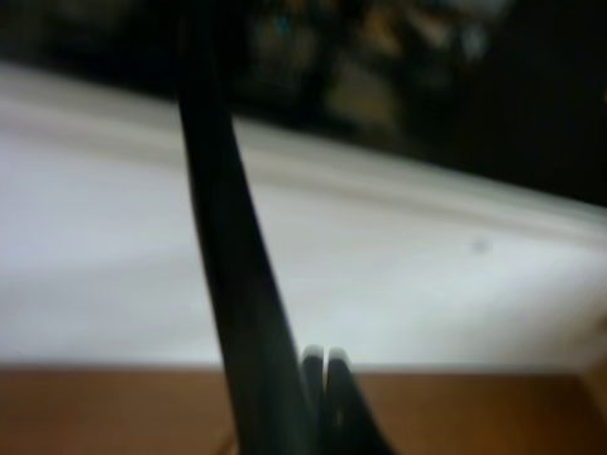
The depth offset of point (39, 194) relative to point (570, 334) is -419 millimeters.
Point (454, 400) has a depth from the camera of 740 millimeters.
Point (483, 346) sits 743 millimeters from the camera.
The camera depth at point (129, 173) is 356 millimeters.
